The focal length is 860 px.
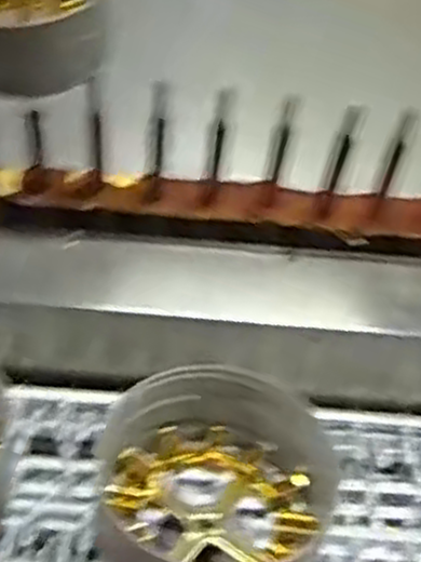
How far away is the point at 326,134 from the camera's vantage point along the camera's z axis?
74.9 centimetres

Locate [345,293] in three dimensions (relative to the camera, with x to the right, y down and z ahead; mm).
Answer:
(131, 12, 844)

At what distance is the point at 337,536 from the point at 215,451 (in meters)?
0.27

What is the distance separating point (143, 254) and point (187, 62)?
9.02 inches

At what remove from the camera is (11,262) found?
85.9 centimetres

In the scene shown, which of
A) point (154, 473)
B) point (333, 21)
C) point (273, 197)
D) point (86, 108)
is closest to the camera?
point (154, 473)

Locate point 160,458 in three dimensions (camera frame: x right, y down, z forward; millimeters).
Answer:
(-32, 112, 540)

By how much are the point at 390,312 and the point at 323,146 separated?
0.19 metres

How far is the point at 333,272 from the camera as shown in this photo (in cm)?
84.7

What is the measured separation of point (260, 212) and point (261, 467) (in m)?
0.34

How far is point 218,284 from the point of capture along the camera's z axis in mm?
857

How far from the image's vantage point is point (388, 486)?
812 mm

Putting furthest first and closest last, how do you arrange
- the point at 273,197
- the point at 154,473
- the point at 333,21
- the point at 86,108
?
the point at 273,197, the point at 86,108, the point at 333,21, the point at 154,473

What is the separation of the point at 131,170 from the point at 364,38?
0.820 feet

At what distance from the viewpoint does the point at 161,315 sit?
2.855ft

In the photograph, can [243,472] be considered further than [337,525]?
No

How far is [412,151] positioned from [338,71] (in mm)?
107

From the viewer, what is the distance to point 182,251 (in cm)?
86.0

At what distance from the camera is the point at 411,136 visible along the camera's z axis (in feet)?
2.43

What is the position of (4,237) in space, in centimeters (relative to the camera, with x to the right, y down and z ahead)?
(-20.4, -4.3, 85.0)

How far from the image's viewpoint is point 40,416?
82.4cm

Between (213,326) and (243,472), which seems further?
(213,326)

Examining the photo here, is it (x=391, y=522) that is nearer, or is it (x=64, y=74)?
(x=64, y=74)
